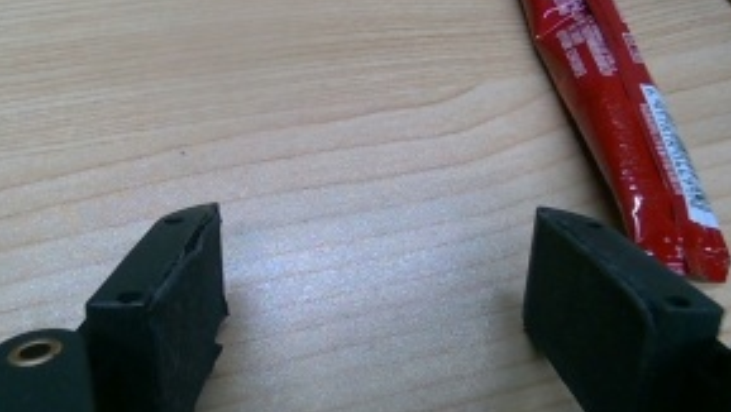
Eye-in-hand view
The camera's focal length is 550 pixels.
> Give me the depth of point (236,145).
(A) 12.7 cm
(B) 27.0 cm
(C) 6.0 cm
(A)
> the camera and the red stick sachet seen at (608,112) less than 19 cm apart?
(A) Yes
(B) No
(A)
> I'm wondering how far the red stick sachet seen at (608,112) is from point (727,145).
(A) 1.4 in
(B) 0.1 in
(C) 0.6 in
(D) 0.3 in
(A)
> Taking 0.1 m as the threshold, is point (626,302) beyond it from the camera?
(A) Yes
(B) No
(B)
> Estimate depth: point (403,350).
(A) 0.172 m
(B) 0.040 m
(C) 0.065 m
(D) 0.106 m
(D)
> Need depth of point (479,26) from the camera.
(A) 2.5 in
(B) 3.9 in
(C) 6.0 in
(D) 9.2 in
(C)
